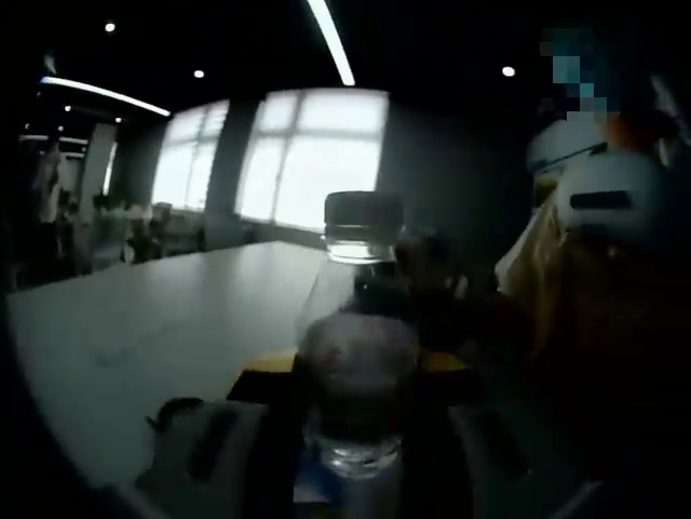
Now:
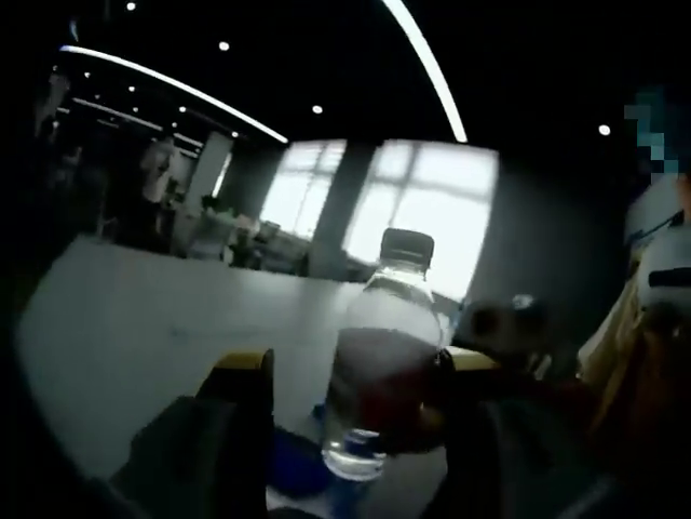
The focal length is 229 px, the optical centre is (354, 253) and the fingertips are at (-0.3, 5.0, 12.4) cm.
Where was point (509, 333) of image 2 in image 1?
[421, 268]
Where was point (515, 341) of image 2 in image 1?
[428, 272]
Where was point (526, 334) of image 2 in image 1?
[435, 263]
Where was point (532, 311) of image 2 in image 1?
[440, 243]
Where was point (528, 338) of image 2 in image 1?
[438, 266]
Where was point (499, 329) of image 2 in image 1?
[411, 266]
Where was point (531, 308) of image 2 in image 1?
[439, 240]
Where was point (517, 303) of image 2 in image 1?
[422, 238]
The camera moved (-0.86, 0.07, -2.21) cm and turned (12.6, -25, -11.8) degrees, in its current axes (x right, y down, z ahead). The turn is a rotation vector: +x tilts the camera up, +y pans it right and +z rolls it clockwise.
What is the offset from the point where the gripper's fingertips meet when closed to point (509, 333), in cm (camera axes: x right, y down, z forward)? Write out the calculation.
Match in image 1: (421, 268)
Lens distortion: too large to triangulate
Estimated depth ≈ 15.2 cm
Right of the camera ≈ 13.0 cm
Down from the camera ≈ 6.7 cm
From the fingertips = (right, down, depth) - fingertips = (13.0, 6.7, 15.2) - (-0.3, 5.0, 12.4) = (13.3, 1.7, 2.8) cm
Would closing now pinch that exact spot? no
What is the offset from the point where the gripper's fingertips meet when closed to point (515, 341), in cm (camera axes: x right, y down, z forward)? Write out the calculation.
Match in image 1: (428, 272)
Lens distortion: too large to triangulate
Estimated depth ≈ 14.7 cm
Right of the camera ≈ 13.5 cm
Down from the camera ≈ 7.3 cm
From the fingertips = (right, down, depth) - fingertips = (13.5, 7.3, 14.7) - (-0.3, 5.0, 12.4) = (13.8, 2.3, 2.3) cm
Would closing now pinch that exact spot? no
